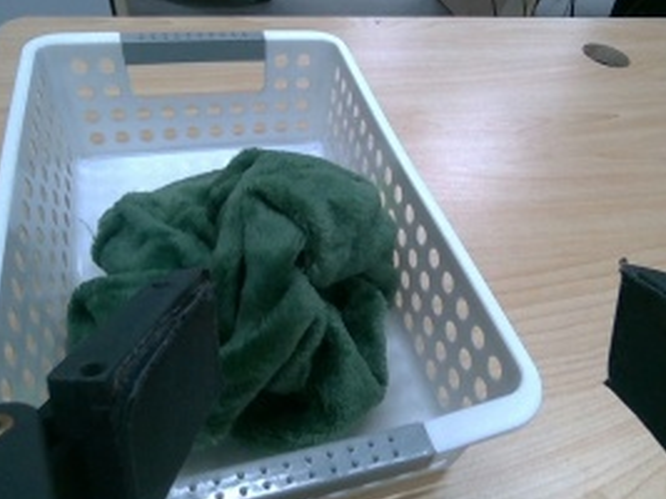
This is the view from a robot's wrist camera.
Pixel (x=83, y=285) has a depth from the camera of 23.4 centimeters.
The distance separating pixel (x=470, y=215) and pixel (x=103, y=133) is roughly 23.1 centimeters.
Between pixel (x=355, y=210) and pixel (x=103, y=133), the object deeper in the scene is pixel (x=103, y=133).
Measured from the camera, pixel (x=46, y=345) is 21.5 centimeters away.
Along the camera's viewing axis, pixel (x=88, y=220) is 30.3 centimeters out.
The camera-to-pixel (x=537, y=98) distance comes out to 46.0 centimeters.
